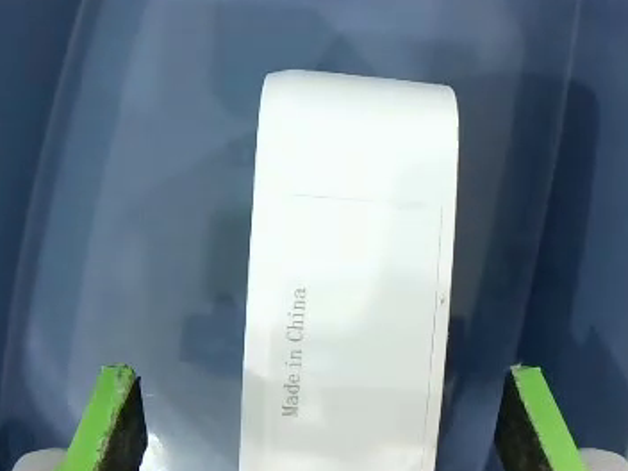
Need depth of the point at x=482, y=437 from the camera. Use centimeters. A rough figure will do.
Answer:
22 centimeters.
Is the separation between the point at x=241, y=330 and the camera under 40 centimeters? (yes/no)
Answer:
Yes.
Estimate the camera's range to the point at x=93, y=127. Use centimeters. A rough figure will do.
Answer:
22 centimeters.
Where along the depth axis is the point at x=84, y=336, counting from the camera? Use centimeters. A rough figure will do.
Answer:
23 centimeters.
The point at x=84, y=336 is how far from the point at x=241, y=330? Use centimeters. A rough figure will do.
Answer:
6 centimeters.
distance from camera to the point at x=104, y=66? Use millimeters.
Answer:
219 millimeters.
